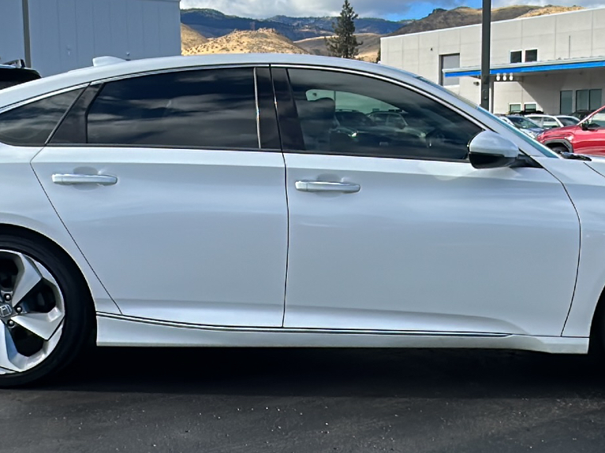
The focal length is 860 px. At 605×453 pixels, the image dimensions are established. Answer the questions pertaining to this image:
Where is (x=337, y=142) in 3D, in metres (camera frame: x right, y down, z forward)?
(0.16, -0.38, 3.92)

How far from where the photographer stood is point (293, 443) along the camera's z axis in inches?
136

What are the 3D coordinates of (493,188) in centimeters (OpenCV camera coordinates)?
(85, -17, 381)

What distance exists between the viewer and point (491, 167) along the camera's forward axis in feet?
12.4

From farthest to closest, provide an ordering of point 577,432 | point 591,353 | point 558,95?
1. point 558,95
2. point 591,353
3. point 577,432

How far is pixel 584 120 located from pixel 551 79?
32.6 m

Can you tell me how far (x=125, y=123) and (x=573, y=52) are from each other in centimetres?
4540

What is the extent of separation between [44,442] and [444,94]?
2.31 meters

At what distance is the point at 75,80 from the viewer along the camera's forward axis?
13.6ft

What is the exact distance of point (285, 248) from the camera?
3795mm

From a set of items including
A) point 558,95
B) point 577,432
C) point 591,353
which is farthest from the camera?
point 558,95

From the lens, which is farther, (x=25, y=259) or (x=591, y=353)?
(x=591, y=353)

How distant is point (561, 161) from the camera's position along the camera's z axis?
392 cm

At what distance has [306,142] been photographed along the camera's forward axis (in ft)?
12.9

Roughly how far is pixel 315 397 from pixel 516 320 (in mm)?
983

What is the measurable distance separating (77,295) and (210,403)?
775 millimetres

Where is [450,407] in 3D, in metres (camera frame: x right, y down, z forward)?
(0.66, 0.81, 3.82)

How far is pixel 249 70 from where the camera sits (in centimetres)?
409

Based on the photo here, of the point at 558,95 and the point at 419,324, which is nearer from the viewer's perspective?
the point at 419,324

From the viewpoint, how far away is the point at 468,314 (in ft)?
12.6

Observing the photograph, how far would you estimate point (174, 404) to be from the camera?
3899 mm

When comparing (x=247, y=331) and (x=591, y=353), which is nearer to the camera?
(x=247, y=331)

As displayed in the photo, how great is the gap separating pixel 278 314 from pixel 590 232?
1.44 meters
